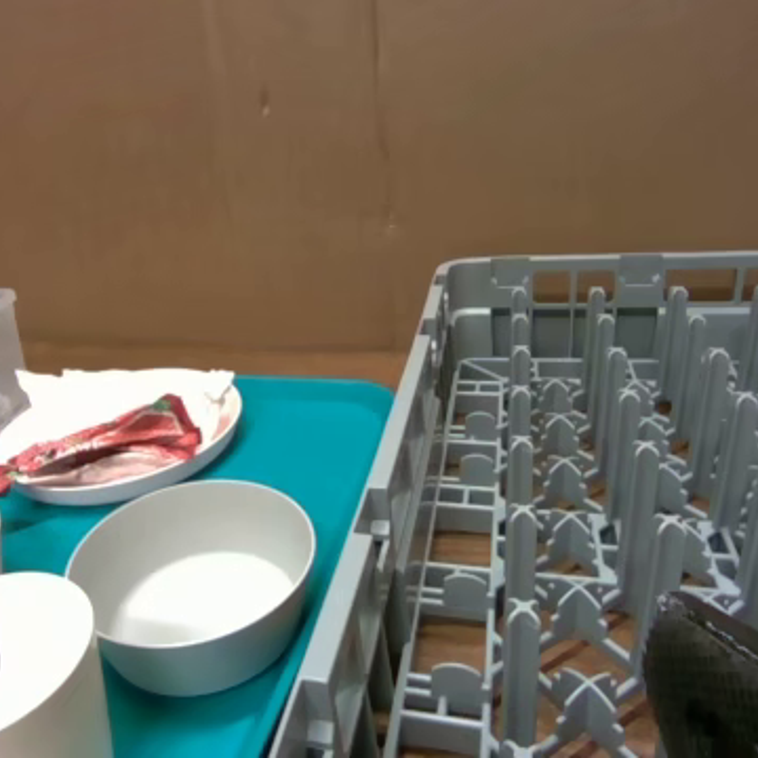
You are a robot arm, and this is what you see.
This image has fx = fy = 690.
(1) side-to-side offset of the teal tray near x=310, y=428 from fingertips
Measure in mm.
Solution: 7 millimeters to the left
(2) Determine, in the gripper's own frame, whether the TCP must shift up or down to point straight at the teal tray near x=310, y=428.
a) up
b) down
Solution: b
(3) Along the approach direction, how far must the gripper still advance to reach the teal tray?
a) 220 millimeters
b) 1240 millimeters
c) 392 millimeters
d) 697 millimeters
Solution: c
